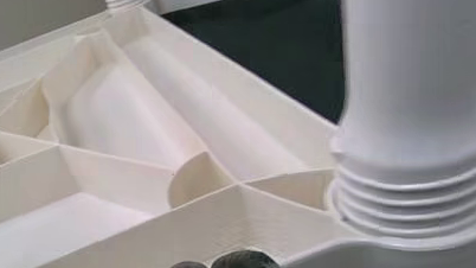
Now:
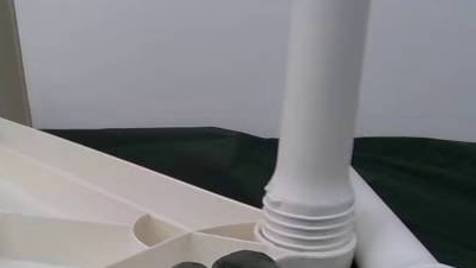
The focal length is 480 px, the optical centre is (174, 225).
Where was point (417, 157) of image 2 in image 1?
out of view
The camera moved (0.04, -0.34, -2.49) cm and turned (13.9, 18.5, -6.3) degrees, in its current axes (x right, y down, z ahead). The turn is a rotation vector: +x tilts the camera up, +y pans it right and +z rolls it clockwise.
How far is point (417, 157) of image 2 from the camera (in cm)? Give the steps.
In image 1: out of view, so can't triangulate
Estimated depth ≈ 40.6 cm
